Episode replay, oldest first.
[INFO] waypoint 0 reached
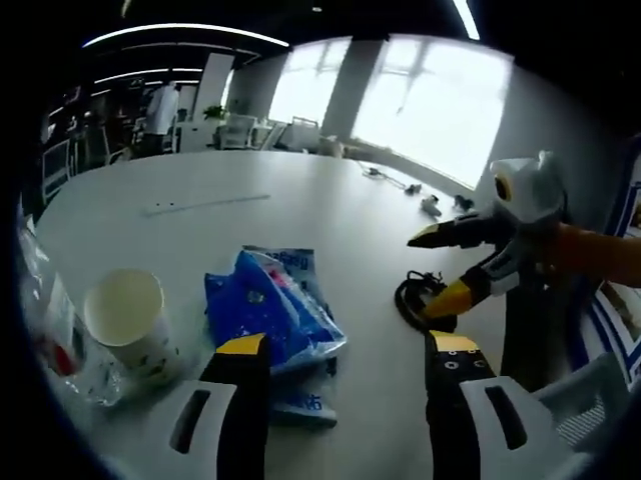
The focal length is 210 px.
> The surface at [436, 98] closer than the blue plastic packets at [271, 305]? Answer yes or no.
no
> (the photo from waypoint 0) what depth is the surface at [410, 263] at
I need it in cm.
39.5 cm
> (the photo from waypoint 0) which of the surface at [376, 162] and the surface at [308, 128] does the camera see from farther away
the surface at [376, 162]
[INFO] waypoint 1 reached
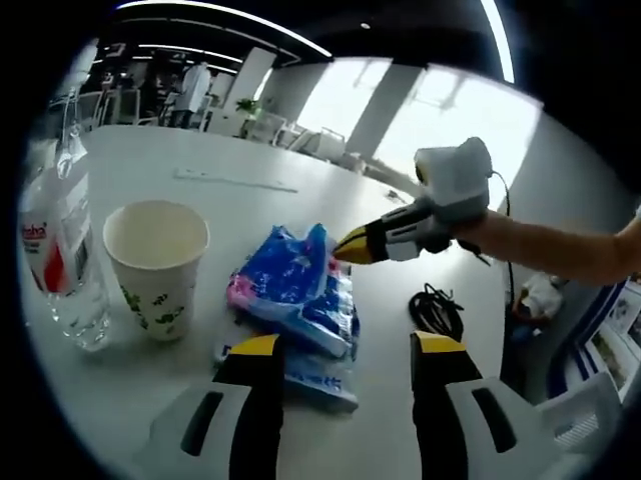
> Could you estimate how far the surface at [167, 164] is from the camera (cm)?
31.4 cm
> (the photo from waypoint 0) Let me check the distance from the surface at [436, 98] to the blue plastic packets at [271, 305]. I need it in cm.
265.0 cm
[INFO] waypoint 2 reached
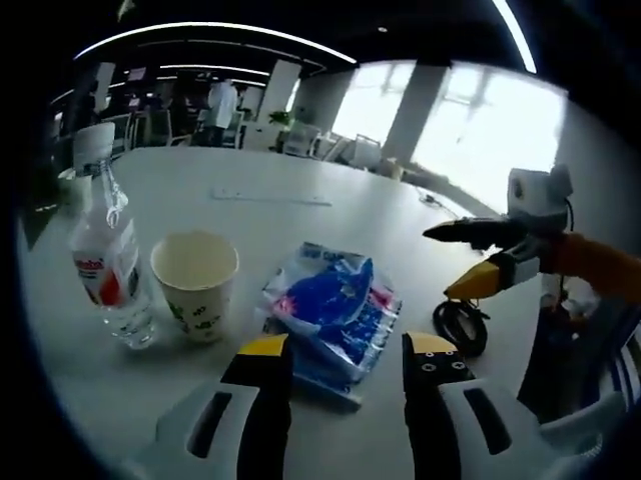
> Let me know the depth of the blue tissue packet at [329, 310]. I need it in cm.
20.3 cm
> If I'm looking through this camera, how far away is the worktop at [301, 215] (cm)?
43.3 cm
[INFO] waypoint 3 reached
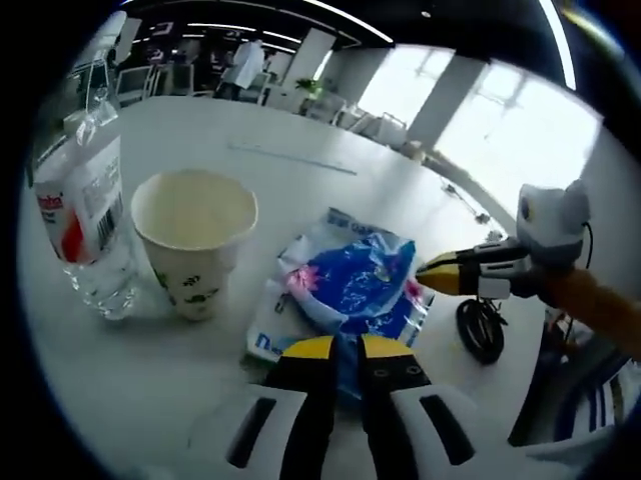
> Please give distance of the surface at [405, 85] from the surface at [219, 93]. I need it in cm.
290.3 cm
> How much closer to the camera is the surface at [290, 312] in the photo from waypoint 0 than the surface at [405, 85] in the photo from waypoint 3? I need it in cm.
255.8 cm
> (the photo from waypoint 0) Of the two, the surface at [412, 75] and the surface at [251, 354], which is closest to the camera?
the surface at [251, 354]
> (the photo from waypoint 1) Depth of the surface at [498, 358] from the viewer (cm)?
26.7 cm
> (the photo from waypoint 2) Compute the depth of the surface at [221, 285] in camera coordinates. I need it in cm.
12.3 cm
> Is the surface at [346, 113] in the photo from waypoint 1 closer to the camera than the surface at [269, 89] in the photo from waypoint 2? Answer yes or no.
yes
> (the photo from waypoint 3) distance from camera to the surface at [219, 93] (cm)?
168.8 cm
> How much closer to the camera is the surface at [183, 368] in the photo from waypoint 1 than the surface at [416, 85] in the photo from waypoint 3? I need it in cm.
246.2 cm
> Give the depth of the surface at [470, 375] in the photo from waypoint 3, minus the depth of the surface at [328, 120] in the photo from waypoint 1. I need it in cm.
-313.5 cm
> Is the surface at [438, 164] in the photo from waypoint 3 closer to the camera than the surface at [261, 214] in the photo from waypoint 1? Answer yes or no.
no
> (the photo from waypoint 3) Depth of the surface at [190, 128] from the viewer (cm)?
32.3 cm
